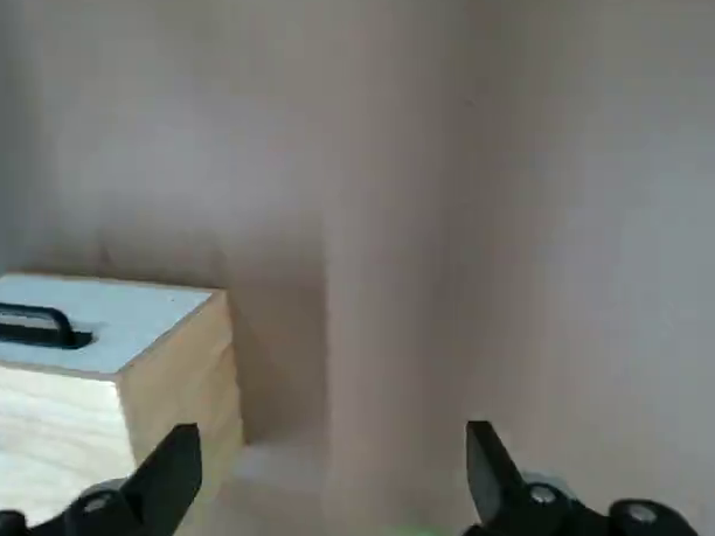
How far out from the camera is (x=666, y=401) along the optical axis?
517 millimetres

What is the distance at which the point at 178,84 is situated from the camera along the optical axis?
510mm

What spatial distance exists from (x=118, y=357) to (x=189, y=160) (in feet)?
0.787

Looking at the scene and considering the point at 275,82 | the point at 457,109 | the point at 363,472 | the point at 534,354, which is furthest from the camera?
the point at 363,472

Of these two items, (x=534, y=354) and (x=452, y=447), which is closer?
(x=534, y=354)

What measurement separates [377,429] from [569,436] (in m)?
0.244

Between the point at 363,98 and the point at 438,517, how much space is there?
579 millimetres

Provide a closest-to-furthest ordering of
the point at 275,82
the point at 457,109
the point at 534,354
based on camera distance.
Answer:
the point at 457,109, the point at 275,82, the point at 534,354

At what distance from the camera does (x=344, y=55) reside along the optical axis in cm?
46.2

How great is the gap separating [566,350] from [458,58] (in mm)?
344

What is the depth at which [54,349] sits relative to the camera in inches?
17.94

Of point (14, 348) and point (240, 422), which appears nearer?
point (14, 348)

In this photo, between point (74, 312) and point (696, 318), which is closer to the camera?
point (696, 318)

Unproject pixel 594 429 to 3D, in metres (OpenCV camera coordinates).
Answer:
(0.291, 0.198, 0.549)

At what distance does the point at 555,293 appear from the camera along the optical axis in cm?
50.1

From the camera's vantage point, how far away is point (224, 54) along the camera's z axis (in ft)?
1.598

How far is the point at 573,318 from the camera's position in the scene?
50.6 cm

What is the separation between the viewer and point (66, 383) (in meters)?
0.416

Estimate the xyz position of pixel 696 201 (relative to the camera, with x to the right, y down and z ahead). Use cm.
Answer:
(33.5, -6.6, 43.9)

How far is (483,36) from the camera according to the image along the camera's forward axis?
0.429 m

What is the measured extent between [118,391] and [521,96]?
1.542 ft

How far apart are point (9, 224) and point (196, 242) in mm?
287

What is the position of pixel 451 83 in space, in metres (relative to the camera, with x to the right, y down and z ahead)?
(0.094, -0.185, 0.449)
